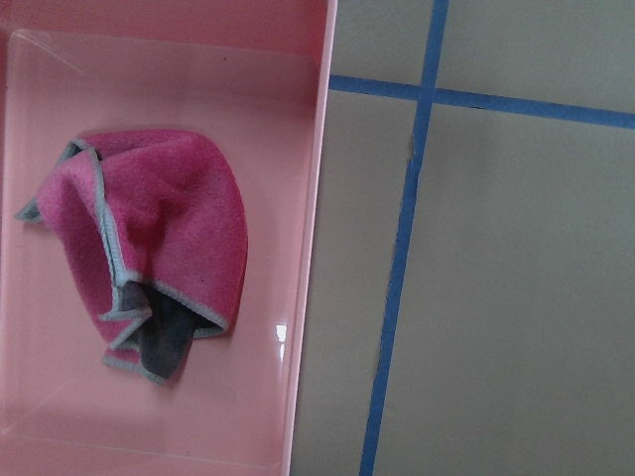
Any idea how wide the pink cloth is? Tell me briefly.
About 11.8 cm, judging by the image.
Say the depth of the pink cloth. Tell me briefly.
Depth: 28.2 cm.
